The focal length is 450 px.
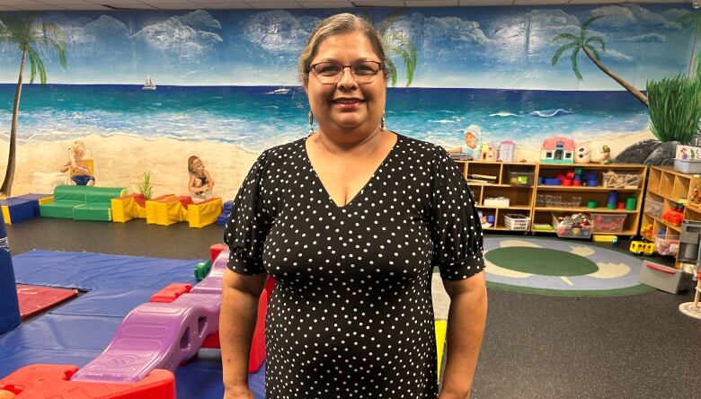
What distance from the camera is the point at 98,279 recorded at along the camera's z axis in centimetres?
405

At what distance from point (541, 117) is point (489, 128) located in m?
0.70

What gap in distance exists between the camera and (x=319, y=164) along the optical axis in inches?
44.6

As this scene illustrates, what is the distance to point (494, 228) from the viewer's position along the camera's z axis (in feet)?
20.1

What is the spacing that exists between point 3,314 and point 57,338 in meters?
0.40

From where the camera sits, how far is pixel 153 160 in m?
7.02

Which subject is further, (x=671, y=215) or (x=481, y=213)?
(x=481, y=213)

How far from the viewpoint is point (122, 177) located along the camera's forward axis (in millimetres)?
7121

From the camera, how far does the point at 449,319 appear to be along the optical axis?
3.89ft

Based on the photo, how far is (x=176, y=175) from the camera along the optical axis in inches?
277

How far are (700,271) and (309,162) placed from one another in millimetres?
3794

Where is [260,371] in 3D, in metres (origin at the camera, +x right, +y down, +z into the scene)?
(-0.53, 1.01, 2.66)

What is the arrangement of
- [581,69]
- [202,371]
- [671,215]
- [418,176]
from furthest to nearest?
[581,69], [671,215], [202,371], [418,176]

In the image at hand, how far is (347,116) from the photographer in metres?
1.06

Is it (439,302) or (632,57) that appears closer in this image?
(439,302)

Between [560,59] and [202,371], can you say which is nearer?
[202,371]

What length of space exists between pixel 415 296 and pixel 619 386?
88.8 inches

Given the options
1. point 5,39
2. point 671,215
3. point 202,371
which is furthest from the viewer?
point 5,39

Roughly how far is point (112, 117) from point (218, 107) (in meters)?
1.73

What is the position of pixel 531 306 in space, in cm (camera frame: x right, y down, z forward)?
(150, 89, 373)

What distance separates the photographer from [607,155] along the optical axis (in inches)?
233

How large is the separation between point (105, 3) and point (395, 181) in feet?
22.6

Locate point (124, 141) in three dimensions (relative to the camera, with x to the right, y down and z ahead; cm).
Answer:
(-353, -91, 705)
